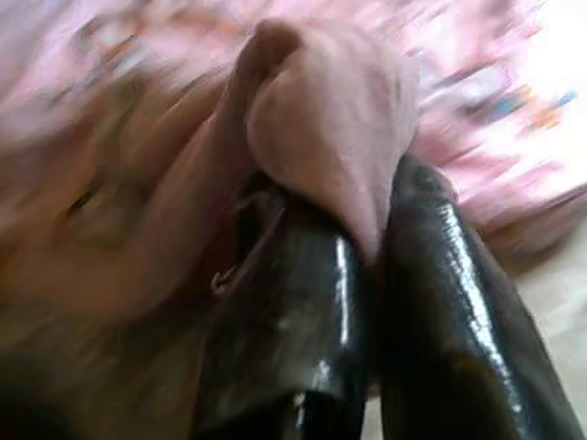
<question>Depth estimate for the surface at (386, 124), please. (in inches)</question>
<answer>Approximately 3 in.</answer>
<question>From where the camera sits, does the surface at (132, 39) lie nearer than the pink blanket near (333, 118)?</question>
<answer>Nope.</answer>
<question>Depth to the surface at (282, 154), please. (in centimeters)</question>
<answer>Approximately 7 cm.</answer>
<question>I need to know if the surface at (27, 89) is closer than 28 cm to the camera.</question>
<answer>Nope.</answer>
